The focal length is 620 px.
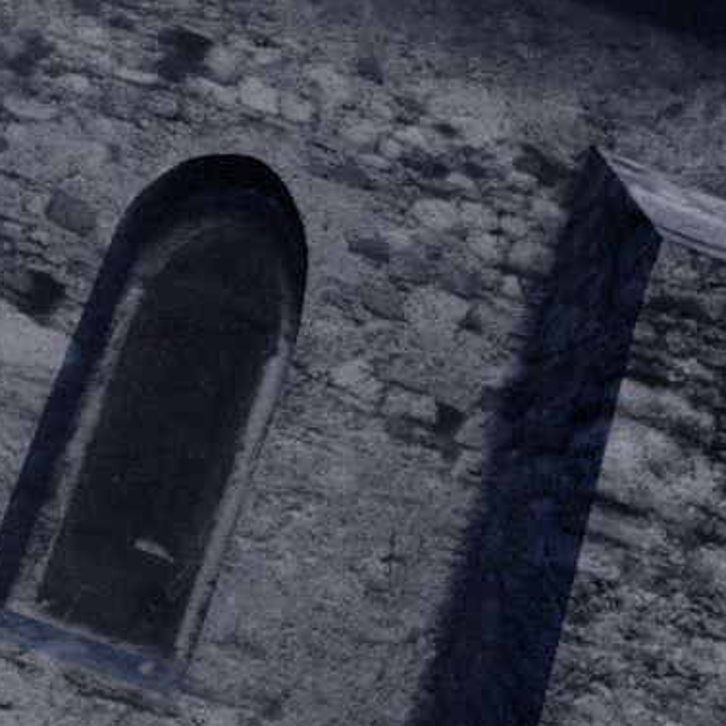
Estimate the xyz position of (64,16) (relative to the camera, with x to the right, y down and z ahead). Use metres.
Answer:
(-1.58, -1.80, 3.37)

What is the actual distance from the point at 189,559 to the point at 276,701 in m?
0.89

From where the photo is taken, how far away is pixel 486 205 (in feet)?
11.2

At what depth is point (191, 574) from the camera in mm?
3222

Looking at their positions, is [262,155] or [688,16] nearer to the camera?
[262,155]

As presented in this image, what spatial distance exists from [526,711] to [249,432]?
79.3 inches

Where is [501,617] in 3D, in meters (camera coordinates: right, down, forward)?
(0.56, 1.04, 2.44)

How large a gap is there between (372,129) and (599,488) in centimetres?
225

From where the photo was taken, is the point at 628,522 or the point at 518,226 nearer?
the point at 628,522

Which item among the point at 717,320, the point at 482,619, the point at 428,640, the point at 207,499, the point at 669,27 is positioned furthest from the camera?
the point at 669,27

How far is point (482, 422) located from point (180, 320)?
69.5 inches

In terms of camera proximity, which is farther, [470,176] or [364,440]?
[470,176]

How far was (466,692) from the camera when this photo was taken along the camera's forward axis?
2.51 meters

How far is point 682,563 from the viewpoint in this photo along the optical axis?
2.04m

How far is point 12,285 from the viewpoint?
120 inches

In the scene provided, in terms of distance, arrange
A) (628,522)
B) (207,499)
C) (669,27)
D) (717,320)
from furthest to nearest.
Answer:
(669,27)
(207,499)
(717,320)
(628,522)

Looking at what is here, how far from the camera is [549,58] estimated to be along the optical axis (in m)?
3.61

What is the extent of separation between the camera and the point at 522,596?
91.2 inches

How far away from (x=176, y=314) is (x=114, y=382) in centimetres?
51

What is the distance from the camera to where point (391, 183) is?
3375mm

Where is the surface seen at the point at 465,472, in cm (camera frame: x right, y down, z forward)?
(51, 57, 311)

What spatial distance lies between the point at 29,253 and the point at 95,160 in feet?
1.92

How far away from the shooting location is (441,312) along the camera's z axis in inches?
128
